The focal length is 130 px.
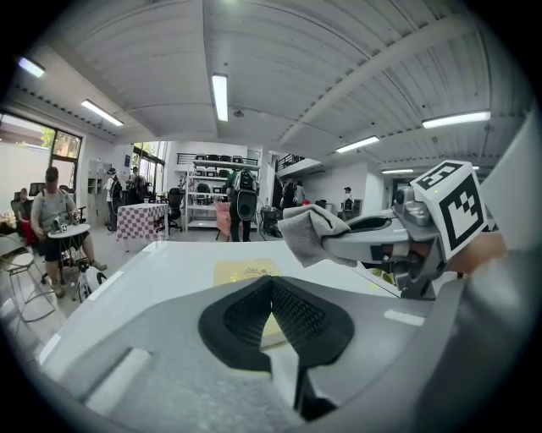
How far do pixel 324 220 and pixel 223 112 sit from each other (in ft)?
9.254

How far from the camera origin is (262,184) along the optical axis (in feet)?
13.454

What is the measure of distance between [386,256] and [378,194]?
651.5cm

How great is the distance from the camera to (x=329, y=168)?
5519 millimetres

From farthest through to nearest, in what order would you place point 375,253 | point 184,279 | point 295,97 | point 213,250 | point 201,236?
point 201,236 → point 295,97 → point 213,250 → point 184,279 → point 375,253

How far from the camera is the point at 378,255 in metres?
0.108

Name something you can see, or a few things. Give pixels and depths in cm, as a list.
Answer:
- cloth (307, 233): 17.0 cm
- book (241, 271): 29.8 cm

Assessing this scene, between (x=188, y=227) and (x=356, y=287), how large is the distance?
13.605 ft

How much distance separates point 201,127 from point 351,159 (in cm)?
537.9

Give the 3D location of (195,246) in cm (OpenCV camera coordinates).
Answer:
(-33.6, 14.2, 50.9)

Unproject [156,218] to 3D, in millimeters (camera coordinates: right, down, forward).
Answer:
(-2022, 72, 1805)

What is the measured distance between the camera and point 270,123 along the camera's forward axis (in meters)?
2.943

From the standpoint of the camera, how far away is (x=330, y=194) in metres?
5.554

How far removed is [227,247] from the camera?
1.812 feet

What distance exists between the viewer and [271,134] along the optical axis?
350.3 centimetres

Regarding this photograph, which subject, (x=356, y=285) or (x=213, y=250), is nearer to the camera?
(x=356, y=285)

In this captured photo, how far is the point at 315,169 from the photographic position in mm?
5825

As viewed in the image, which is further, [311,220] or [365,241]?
[311,220]
